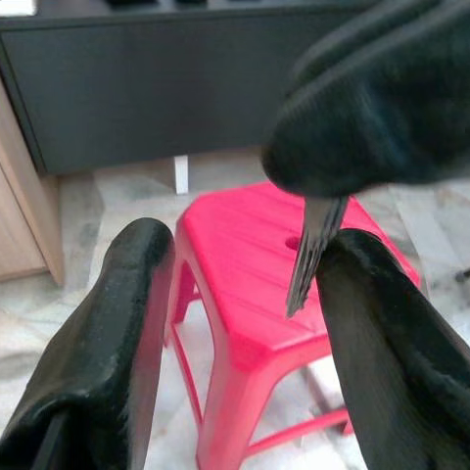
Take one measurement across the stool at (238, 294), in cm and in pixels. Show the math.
Real size ≈ 43.3 cm
Opposite edges: (217, 192), (271, 445)
Size in the image = √((271 - 217)² + (445 - 192)²) = 259 px
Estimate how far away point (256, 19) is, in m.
0.839
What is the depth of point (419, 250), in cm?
114.5
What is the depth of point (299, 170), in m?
0.068
